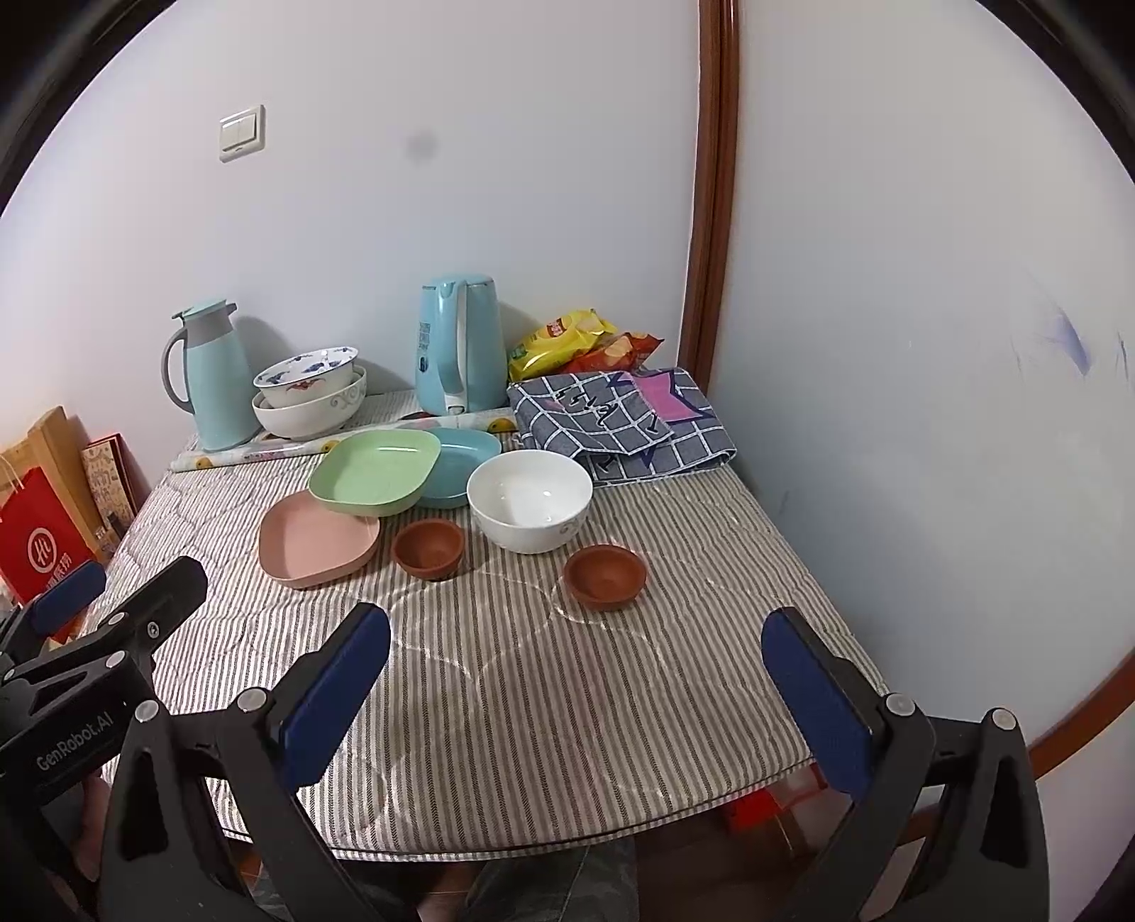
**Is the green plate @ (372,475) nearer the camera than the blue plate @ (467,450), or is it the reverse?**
The green plate.

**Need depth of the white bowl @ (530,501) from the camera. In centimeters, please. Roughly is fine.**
47 centimeters.

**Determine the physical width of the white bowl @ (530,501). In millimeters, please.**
117 millimeters.

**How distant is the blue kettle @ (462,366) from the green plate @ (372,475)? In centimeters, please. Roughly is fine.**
21 centimeters.

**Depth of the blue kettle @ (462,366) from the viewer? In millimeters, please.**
578 millimeters.

